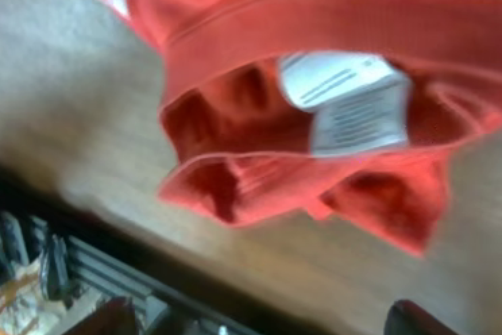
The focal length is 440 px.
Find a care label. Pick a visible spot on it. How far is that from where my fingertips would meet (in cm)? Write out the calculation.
Where the fingertips would meet: pixel (259, 320), depth: about 9.5 cm
Care label: pixel (323, 74), depth: about 14.6 cm
Forward = object depth - fingertip depth = 14.6 - 9.5 = 5.1 cm
Right of the fingertips: about 2.1 cm
Down from the fingertips: about -6.3 cm
Straight-line distance = sqrt(forward^2 + right^2 + down^2) = sqrt(5.1^2 + 2.1^2 + (-6.3)^2) = 8.4 cm
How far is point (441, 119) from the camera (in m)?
0.14
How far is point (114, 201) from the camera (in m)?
0.33
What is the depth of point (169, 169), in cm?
28.6
